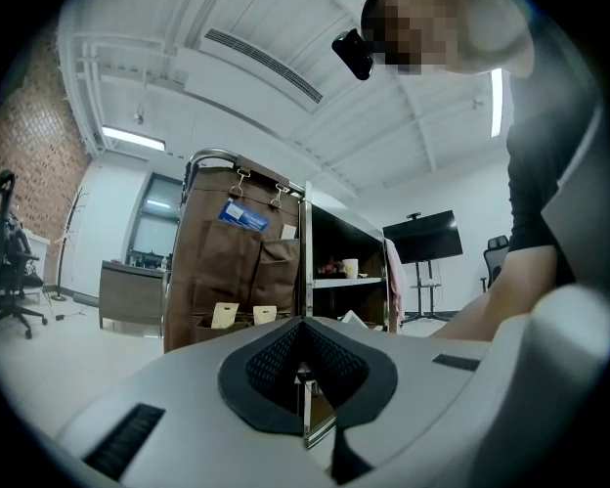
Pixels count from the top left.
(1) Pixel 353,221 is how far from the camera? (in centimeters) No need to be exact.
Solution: 66 cm
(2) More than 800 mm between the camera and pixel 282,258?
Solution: no
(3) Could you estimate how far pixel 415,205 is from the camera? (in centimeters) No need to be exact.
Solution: 278 cm
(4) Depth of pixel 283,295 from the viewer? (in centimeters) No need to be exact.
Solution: 34 cm
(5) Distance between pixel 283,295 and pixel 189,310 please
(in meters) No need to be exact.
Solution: 0.21 m
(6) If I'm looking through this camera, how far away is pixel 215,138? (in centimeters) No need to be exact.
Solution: 180 cm
